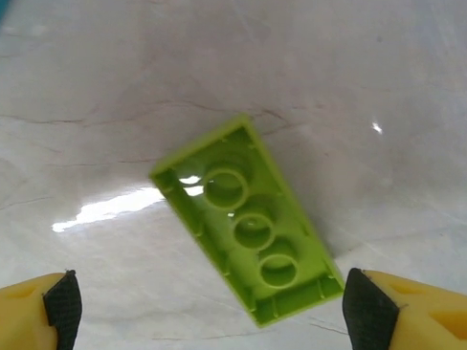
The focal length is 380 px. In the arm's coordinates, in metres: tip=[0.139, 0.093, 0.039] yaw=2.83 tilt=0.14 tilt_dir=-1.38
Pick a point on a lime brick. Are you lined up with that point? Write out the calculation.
Lime brick: pixel (248, 221)
Going straight down, the gripper lands at: (215, 241)
Error right in the image ≈ 0.010 m
Error up in the image ≈ 0.006 m
Image right, in the arm's axes = (cos(yaw), sin(yaw)) = (cos(2.83), sin(2.83)) = (-0.952, 0.307)
Image up, in the arm's axes = (-sin(yaw), cos(yaw)) = (-0.307, -0.952)
Move = error right · image right + error up · image up = 0.010 · (-0.952, 0.307) + 0.006 · (-0.307, -0.952) = (-0.011, -0.003) m
New position = tip + move = (0.139, 0.093) + (-0.011, -0.003) = (0.128, 0.090) m
Distance to move = √((-0.011)² + (-0.003)²) = 0.011 m
Lined up (within 0.02 m)? 0.011 < 0.02, so yes
